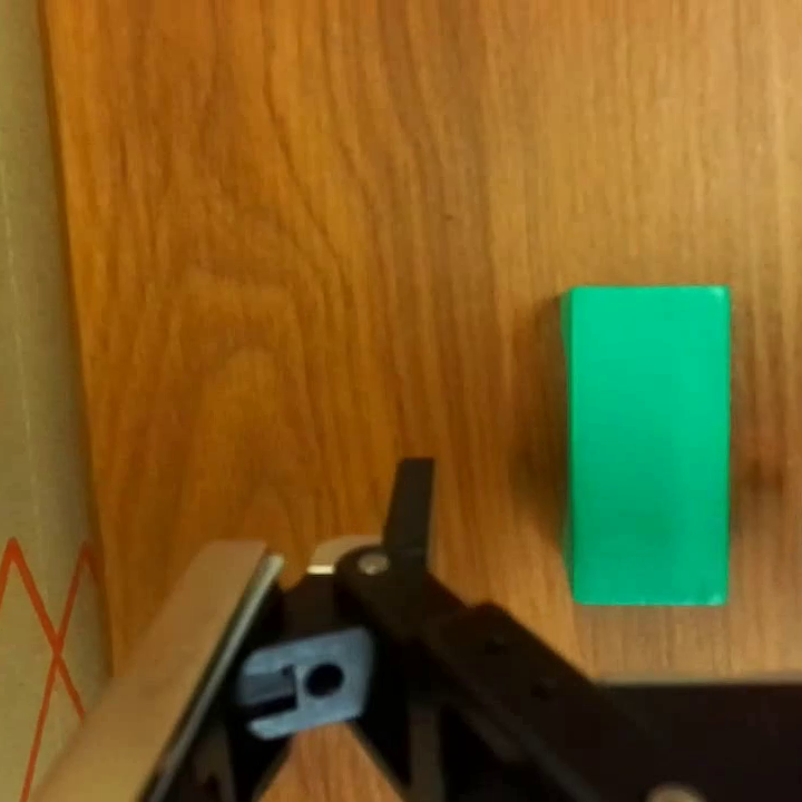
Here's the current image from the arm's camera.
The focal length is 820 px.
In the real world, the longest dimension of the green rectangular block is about 2.5 inches.
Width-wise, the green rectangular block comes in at 1.2 inches.
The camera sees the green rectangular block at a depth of 6.3 inches.
